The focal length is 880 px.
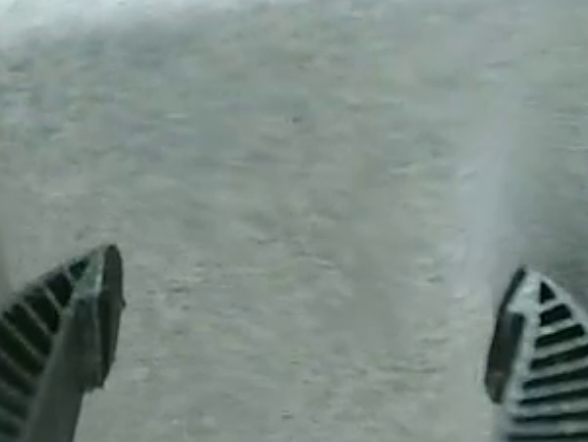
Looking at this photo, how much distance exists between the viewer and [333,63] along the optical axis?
26.1cm

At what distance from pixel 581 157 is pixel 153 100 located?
13.6cm

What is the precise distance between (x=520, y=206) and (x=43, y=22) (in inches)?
6.46

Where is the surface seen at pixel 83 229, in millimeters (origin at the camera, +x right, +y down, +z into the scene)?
(-69, 3, 286)

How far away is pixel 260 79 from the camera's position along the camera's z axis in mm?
264

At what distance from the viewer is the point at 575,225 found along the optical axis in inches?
12.19

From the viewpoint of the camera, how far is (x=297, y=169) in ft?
0.912

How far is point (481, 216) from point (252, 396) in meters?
0.102

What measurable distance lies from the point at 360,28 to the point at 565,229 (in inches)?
4.16

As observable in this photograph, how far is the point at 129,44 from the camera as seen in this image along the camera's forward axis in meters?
0.262

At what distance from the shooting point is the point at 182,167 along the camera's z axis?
27.7 centimetres

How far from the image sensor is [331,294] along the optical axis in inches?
11.90

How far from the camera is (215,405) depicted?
322mm

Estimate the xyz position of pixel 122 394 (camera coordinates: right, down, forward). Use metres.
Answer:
(-0.061, 0.062, 0.316)

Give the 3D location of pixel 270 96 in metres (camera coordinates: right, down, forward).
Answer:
(-0.007, -0.038, 0.266)

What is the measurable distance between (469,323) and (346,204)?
62 millimetres

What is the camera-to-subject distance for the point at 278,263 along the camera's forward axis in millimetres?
295
